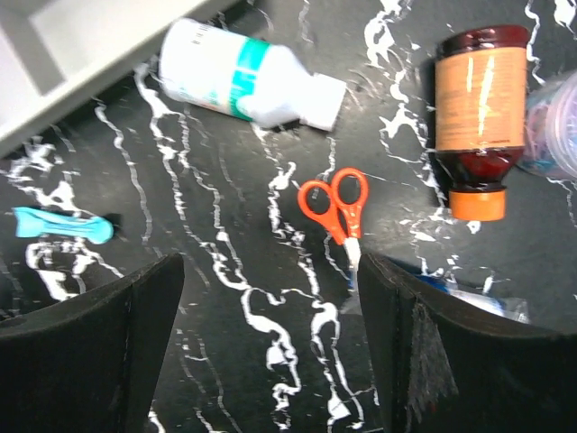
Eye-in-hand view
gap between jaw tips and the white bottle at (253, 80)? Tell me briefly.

Roughly 10 centimetres.

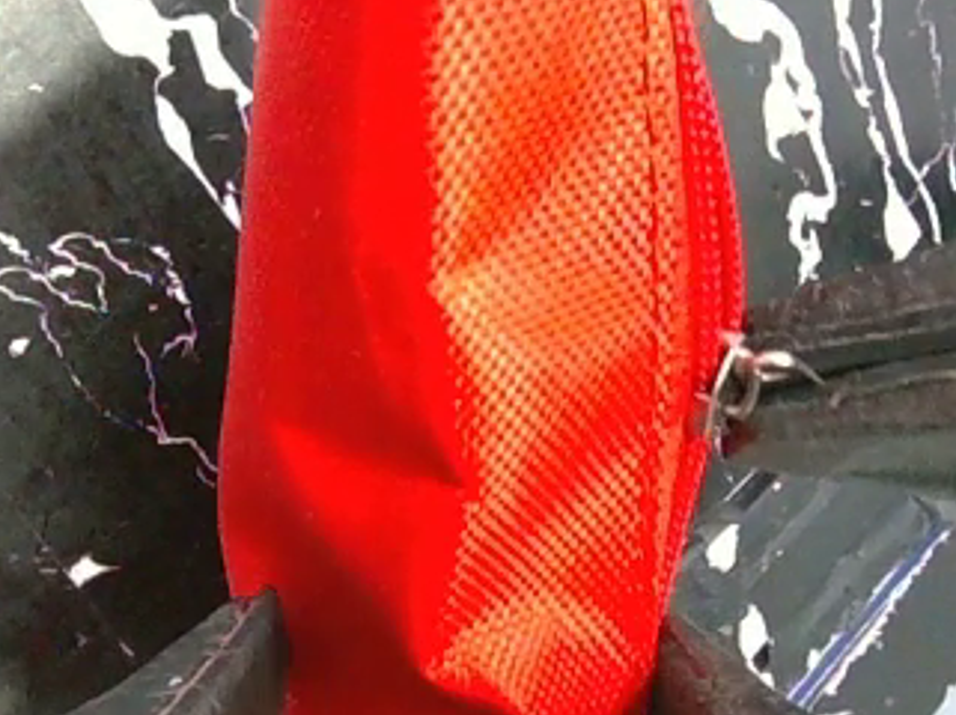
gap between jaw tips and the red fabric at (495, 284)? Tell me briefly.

Roughly 6 centimetres.

